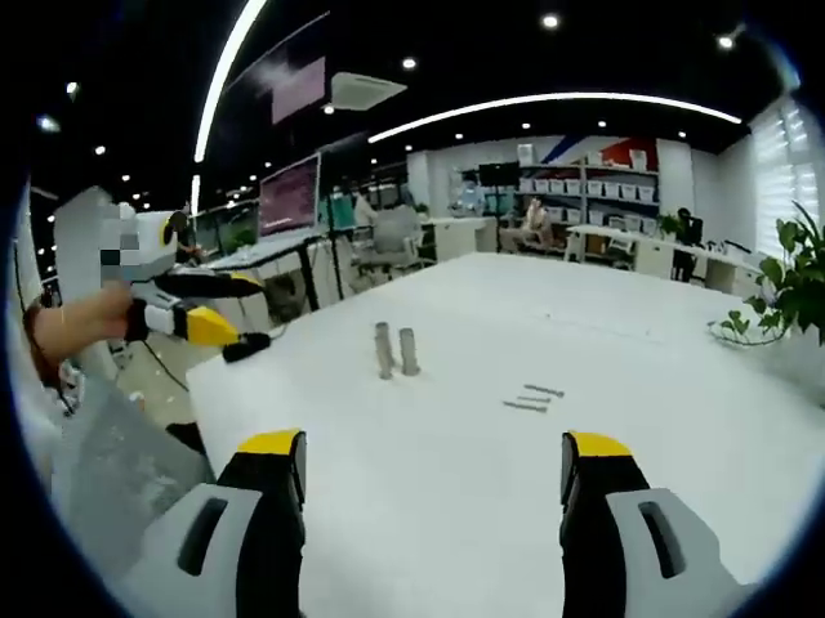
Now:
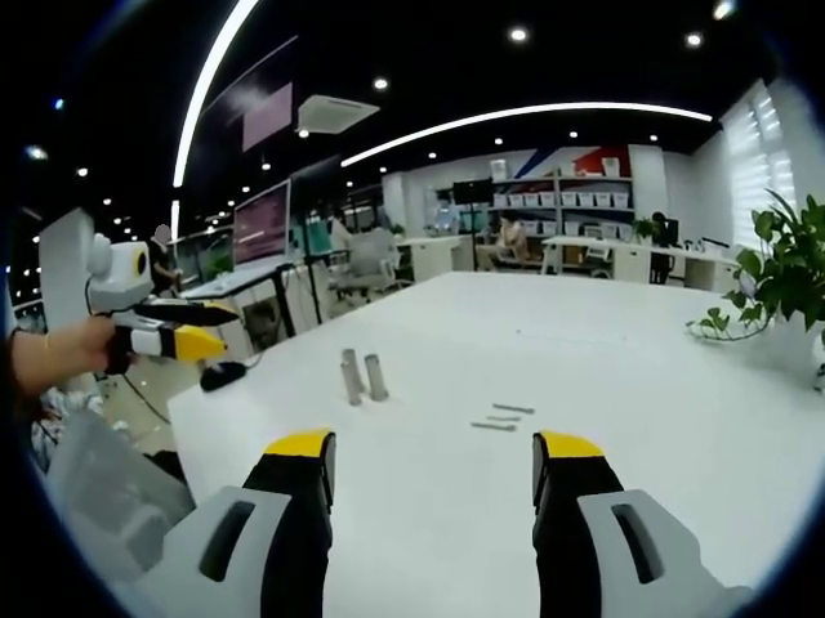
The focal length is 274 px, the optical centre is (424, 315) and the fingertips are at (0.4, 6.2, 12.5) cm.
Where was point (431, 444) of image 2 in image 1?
[462, 421]
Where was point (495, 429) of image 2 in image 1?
[526, 409]
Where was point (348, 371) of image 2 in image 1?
[381, 344]
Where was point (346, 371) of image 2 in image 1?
[378, 344]
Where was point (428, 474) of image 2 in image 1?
[460, 450]
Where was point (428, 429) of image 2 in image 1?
[460, 405]
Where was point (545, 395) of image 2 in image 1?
[574, 380]
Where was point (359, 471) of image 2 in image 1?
[389, 445]
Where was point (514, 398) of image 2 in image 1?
[544, 380]
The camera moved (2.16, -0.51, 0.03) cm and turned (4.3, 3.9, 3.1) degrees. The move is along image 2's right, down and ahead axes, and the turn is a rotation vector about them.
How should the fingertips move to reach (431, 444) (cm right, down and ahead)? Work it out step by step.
Match in image 1: (462, 421)
Lens distortion: too large to triangulate
Depth: about 27.4 cm
Right of the camera: about 0.7 cm
Down from the camera: about 14.1 cm
Offset = (right, down, depth) - fingertips = (0.7, 14.1, 27.4) - (0.4, 6.2, 12.5) = (0.3, 7.9, 14.9) cm
Between the fingers? no
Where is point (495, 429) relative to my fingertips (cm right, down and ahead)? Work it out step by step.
Match in image 1: (526, 409)
Lens distortion: too large to triangulate
Depth: about 28.5 cm
Right of the camera: about 8.0 cm
Down from the camera: about 13.1 cm
Offset = (right, down, depth) - fingertips = (8.0, 13.1, 28.5) - (0.4, 6.2, 12.5) = (7.6, 6.9, 16.0) cm
Between the fingers? no
